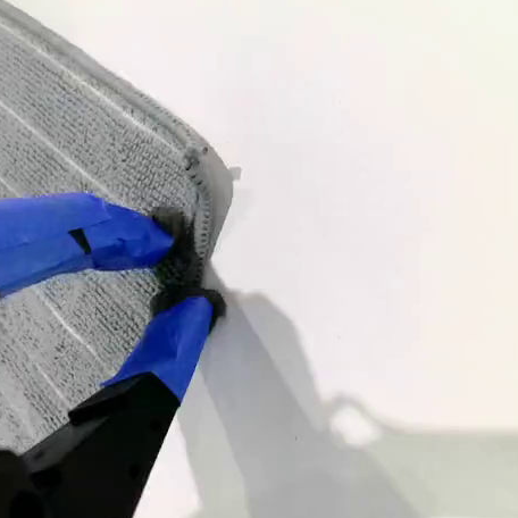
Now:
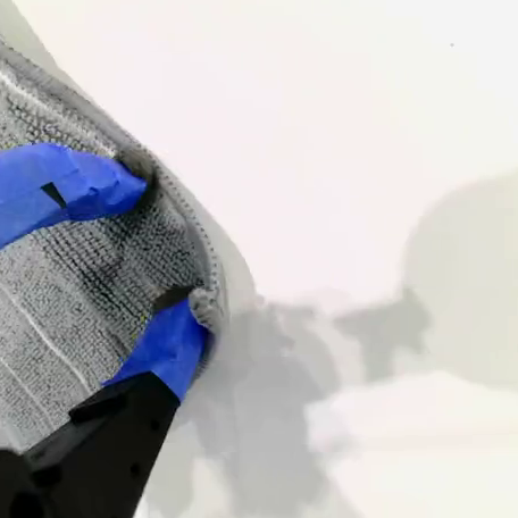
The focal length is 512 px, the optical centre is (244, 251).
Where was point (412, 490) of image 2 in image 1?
out of view
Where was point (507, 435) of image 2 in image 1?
out of view
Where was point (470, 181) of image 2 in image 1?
out of view
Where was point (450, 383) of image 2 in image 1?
out of view
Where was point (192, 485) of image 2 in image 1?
out of view
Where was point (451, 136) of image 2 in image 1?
out of view
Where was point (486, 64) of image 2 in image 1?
out of view
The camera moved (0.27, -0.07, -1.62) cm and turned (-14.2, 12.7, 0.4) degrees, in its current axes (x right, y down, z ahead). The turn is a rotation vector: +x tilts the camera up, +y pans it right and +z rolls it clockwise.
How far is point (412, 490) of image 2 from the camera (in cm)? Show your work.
Match in image 1: out of view, so can't triangulate
Depth by eye ≈ 14.8 cm
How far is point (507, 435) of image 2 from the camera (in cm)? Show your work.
Match in image 1: out of view, so can't triangulate
Depth by eye ≈ 13.1 cm
